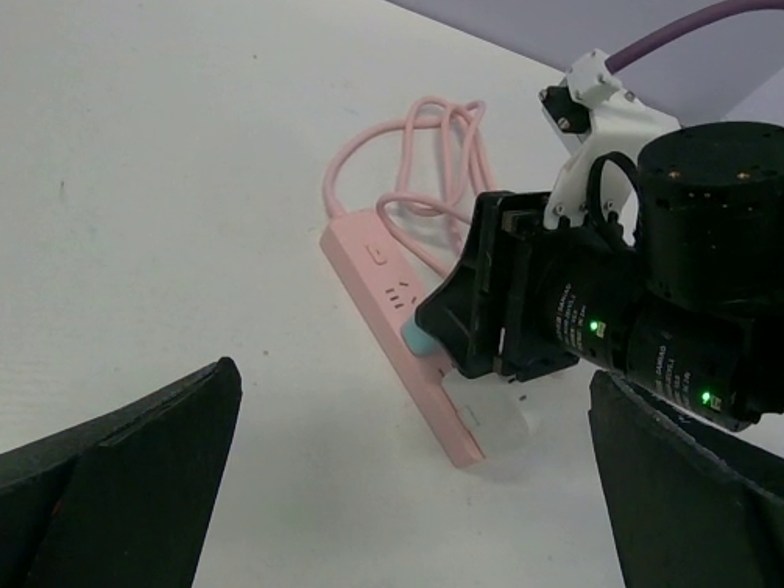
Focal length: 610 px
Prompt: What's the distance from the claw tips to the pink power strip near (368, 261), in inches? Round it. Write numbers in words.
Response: Twelve inches.

